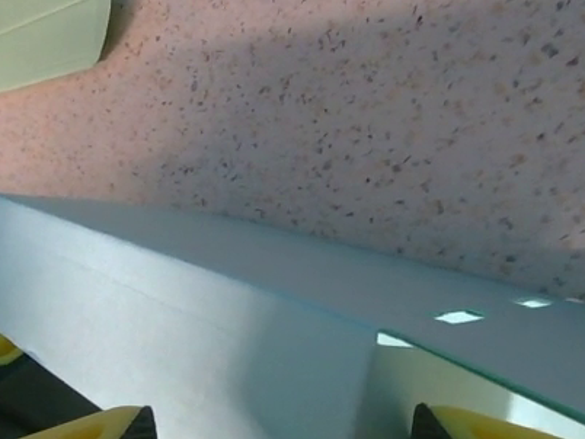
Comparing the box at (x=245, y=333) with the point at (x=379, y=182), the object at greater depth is the point at (x=379, y=182).
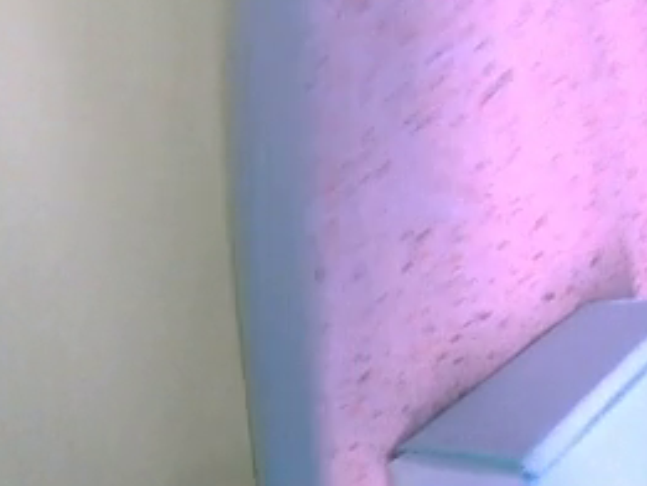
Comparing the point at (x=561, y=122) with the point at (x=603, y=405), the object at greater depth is the point at (x=561, y=122).
